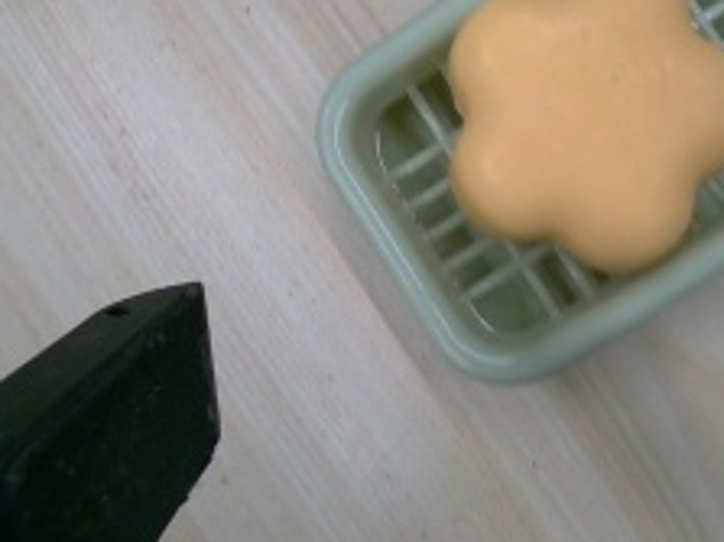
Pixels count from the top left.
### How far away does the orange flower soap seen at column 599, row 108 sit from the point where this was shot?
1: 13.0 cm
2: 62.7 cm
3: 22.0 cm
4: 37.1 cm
1: 13.0 cm

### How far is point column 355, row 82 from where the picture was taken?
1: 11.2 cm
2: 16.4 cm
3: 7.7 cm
2: 16.4 cm

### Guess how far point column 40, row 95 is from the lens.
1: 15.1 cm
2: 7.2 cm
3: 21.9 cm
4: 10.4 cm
3: 21.9 cm

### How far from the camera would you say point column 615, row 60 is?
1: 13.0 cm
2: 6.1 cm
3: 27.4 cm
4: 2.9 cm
1: 13.0 cm

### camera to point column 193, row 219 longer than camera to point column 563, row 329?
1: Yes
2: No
1: Yes

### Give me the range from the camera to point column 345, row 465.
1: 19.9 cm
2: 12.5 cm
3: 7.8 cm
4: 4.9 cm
1: 19.9 cm

